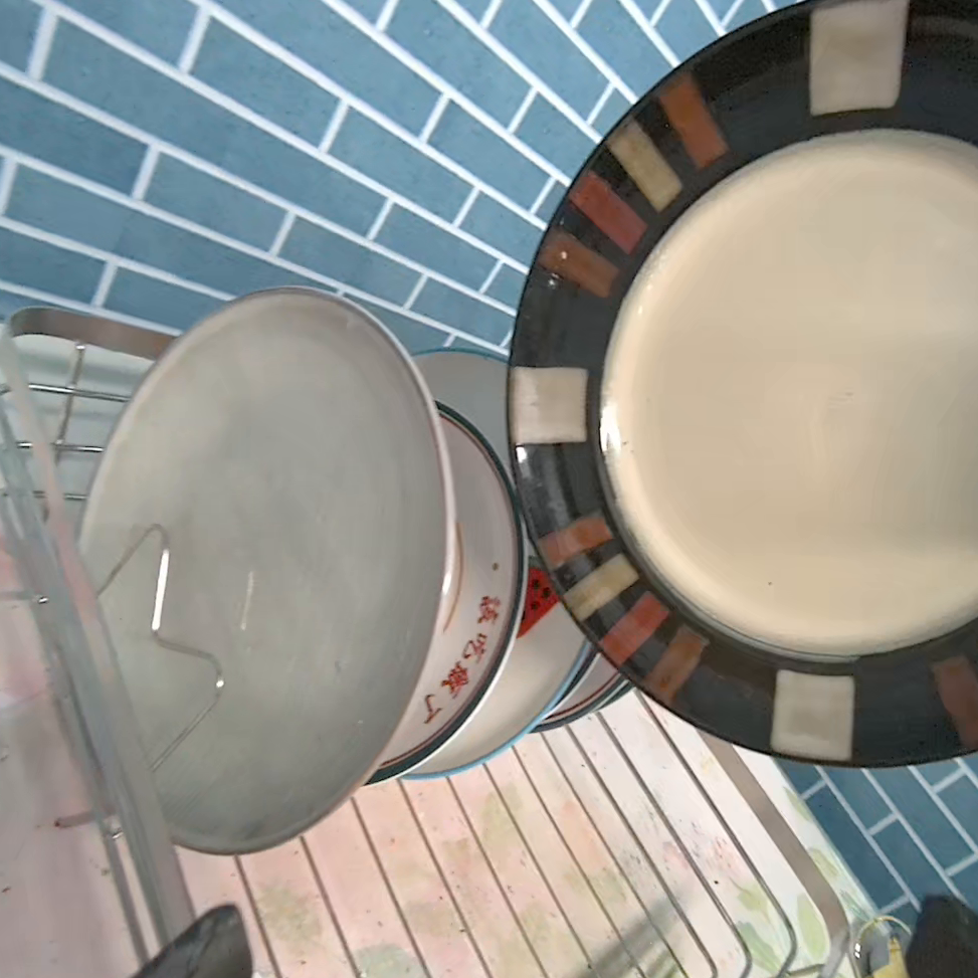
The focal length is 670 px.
**Is the pale plate seen at x=272, y=454 positioned on the right or on the left of the frontmost plate seen at x=976, y=65, as seen in the image?**
left

**Should the gripper go down or up in the frame to narrow its gap to the frontmost plate seen at x=976, y=65?**
up

**to bring the pale plate seen at x=272, y=454 to the frontmost plate seen at x=976, y=65, closer to camera or farther from camera?**
closer

**To put the pale plate seen at x=272, y=454 at the frontmost plate seen at x=976, y=65, which way in the frame must it move? Answer with up or down.**
up

